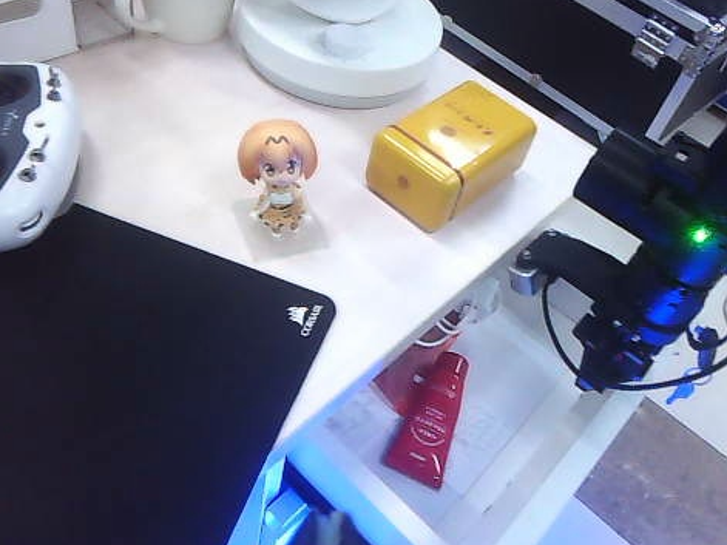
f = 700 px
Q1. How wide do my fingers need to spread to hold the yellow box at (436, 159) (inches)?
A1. 3.5 in.

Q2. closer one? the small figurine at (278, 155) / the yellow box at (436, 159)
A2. The small figurine.

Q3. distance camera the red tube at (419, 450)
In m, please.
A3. 0.616 m.

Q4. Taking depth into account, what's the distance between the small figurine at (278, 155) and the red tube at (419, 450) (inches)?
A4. 11.6 in.

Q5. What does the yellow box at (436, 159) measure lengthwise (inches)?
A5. 5.6 in.

